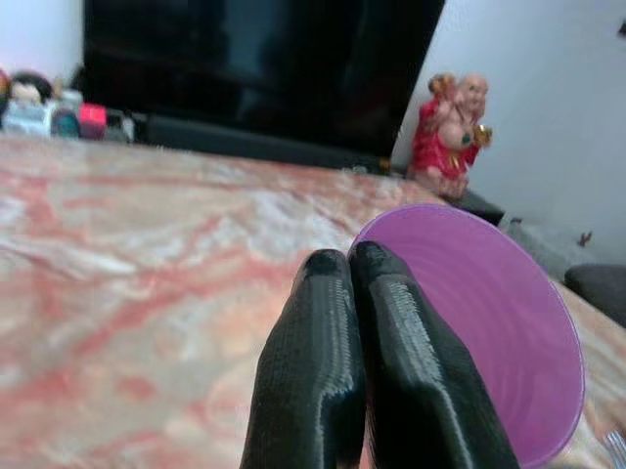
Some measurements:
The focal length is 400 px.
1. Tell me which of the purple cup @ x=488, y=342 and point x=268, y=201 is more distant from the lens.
point x=268, y=201
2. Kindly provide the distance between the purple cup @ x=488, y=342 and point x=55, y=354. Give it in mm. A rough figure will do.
281
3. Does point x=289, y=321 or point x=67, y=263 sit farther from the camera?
point x=67, y=263
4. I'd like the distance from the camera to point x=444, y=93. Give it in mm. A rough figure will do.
1469
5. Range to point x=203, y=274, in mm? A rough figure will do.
400
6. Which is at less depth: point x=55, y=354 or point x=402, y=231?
point x=402, y=231
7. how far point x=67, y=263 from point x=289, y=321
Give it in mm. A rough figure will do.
371
